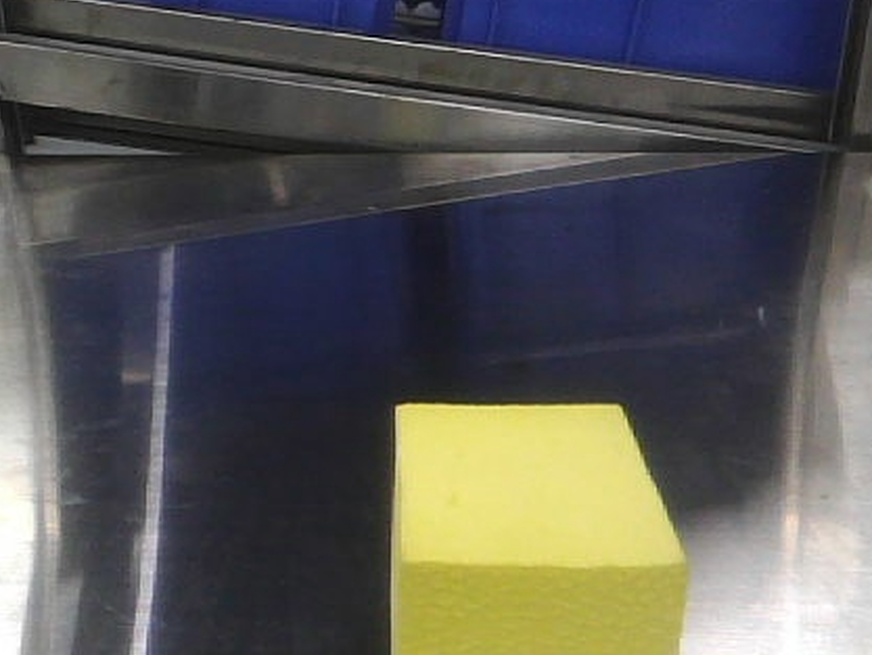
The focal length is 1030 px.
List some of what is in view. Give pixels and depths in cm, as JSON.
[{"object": "stainless steel shelf frame", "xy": [101, 128], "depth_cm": 76.7}]
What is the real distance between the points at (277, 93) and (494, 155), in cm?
15.2
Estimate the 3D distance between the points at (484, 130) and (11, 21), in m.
0.33
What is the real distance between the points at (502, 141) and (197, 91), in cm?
20.7
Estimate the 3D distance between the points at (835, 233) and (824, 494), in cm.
43.7
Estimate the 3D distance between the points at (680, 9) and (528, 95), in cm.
12.8
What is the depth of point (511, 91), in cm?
72.1
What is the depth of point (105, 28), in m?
0.71
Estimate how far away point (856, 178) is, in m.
0.69
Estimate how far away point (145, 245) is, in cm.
78.1
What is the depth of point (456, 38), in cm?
74.8
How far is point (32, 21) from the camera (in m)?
0.72
